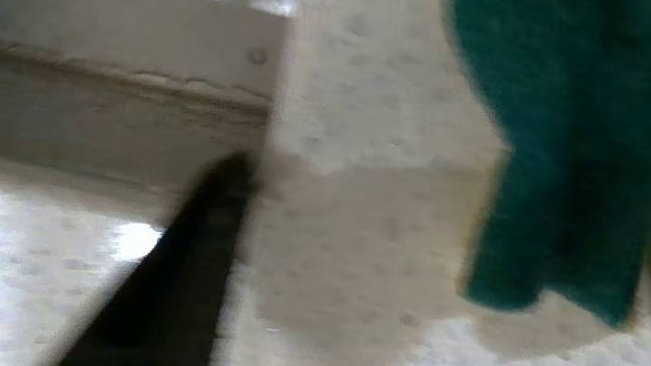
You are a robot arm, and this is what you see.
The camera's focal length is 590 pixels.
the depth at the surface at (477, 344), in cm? 13.8 centimeters
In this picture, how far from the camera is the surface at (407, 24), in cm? 13.1 centimeters
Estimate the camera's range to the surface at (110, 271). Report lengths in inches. 5.5 inches
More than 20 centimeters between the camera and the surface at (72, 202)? no
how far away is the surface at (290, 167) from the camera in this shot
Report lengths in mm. 138 millimeters
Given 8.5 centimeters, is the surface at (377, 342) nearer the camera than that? no
